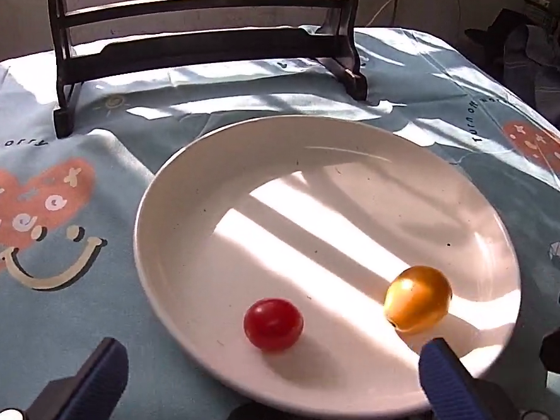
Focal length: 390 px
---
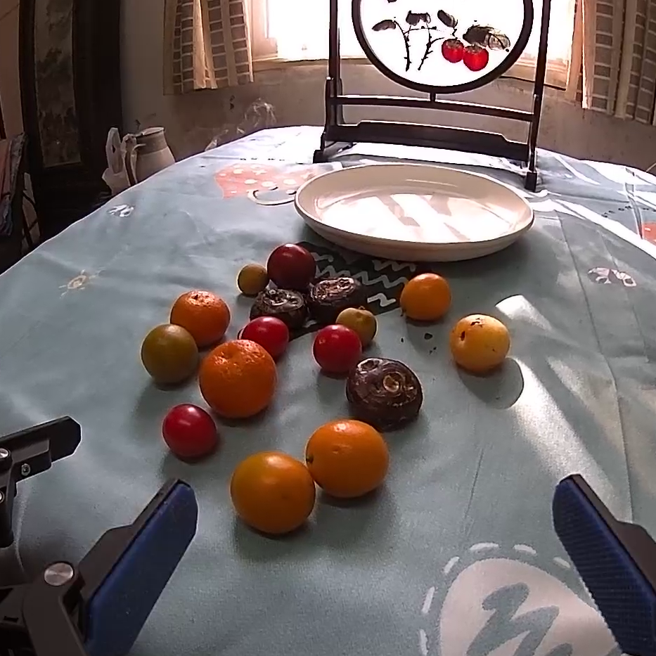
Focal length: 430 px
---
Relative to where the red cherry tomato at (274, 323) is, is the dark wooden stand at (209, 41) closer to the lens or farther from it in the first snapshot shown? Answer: farther
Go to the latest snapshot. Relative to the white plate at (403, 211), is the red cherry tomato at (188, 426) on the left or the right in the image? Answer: left
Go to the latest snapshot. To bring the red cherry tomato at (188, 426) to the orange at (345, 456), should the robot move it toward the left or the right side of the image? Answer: right
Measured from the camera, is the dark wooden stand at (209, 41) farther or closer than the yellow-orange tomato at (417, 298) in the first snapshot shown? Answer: farther
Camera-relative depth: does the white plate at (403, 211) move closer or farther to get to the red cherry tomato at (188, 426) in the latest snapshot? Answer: closer
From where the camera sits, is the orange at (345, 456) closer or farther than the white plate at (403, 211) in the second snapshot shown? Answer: closer
